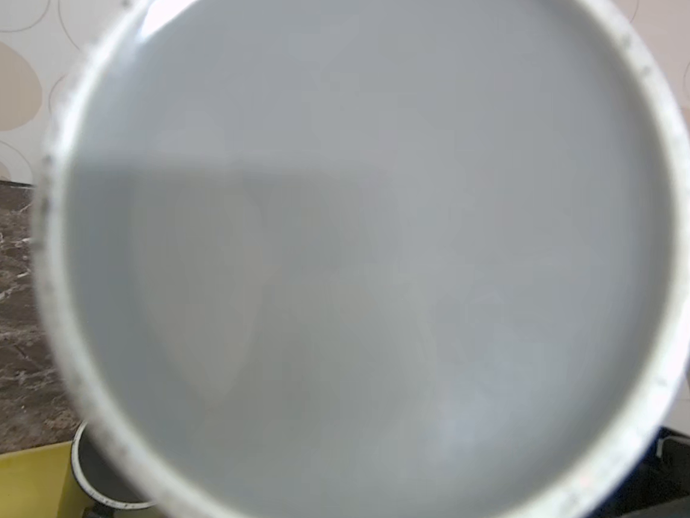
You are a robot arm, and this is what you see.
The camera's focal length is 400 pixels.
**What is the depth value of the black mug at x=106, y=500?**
9.8 inches

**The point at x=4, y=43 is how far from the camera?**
19.0 inches

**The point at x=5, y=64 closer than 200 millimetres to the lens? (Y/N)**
N

